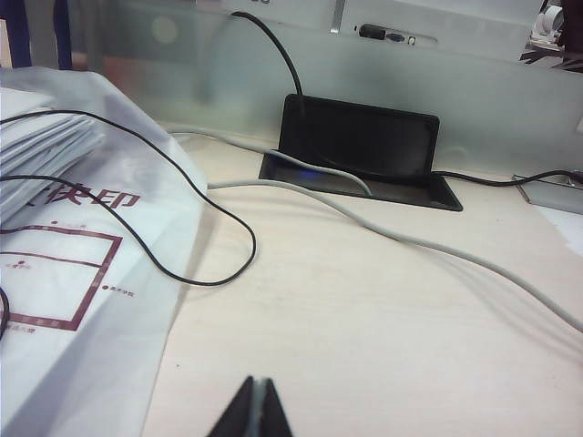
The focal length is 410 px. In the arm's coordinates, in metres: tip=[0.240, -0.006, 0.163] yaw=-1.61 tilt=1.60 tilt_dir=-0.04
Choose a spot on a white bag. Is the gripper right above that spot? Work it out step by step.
White bag: pixel (94, 305)
Spot straight below the gripper: below the picture
Error right in the picture ≈ -0.114 m
Error up in the picture ≈ 0.147 m
Picture right, in the arm's axes = (cos(yaw), sin(yaw)) = (cos(-1.61), sin(-1.61)) = (-0.039, -0.999)
Picture up, in the arm's axes = (-sin(yaw), cos(yaw)) = (0.999, -0.039)
Move = error right × picture right + error up × picture up = -0.114 × (-0.039, -0.999) + 0.147 × (0.999, -0.039) = (0.151, 0.108) m
Target = tip + move = (0.240, -0.006) + (0.151, 0.108) = (0.391, 0.102) m
Distance to move = √(0.151² + 0.108²) = 0.186 m
Lined up (within 0.02 m)? 0.186 ≥ 0.02, so no
